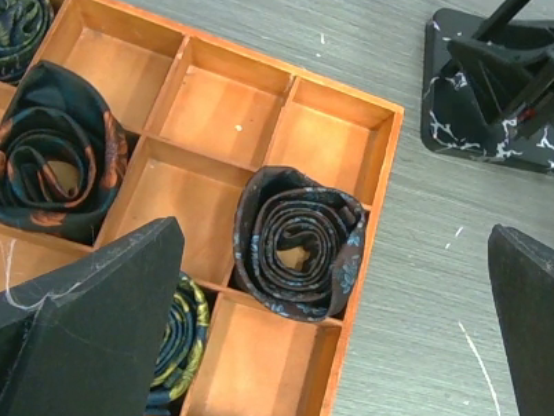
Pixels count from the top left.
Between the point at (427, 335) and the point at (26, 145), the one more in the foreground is the point at (26, 145).
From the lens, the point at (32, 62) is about 372 millimetres away.
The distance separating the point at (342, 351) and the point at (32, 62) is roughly 281 millimetres.
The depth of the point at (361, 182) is 430 millimetres.
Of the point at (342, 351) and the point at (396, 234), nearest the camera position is the point at (342, 351).
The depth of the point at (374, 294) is 420 millimetres.
